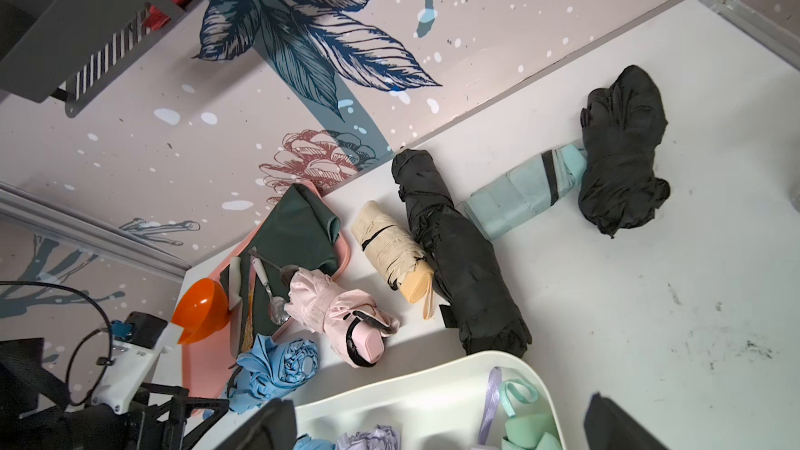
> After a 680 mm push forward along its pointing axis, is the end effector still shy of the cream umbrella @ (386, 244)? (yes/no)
No
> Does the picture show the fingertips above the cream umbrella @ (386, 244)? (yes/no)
No.
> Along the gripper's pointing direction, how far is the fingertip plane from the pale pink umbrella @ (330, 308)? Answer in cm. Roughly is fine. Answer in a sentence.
In the gripper's forward direction, the gap from the tips to the pale pink umbrella @ (330, 308) measures 26 cm.
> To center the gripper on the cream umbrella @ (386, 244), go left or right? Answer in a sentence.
In the photo, the cream umbrella @ (386, 244) is found to the left of the gripper.
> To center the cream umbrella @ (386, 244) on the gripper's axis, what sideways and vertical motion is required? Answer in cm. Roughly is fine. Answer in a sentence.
The alignment correction needed for the cream umbrella @ (386, 244) in the tool frame is 7 cm left and 11 cm down.
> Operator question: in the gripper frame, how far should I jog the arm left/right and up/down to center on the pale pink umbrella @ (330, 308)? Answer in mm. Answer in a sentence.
To center the pale pink umbrella @ (330, 308) on the tool axis, the gripper moves 144 mm left and 170 mm down.
